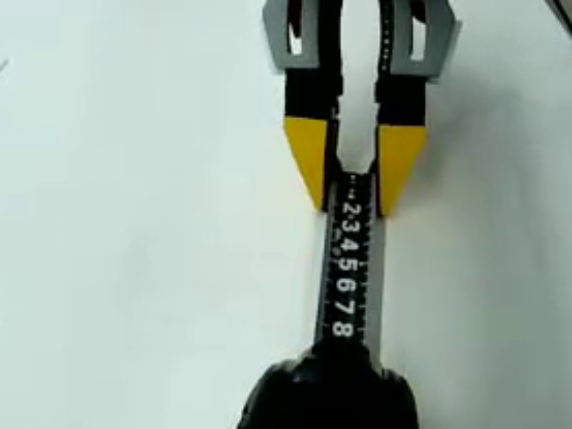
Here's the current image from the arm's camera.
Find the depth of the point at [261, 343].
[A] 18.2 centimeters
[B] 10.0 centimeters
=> A
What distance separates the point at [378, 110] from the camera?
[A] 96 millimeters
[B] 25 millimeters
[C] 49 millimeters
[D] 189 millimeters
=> D
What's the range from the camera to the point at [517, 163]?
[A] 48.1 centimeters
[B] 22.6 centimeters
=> B
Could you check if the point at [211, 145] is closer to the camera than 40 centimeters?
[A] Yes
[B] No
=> A
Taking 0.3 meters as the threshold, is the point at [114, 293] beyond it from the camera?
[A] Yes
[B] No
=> B
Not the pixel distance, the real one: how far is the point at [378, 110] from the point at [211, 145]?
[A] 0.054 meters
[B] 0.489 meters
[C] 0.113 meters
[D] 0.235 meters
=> C
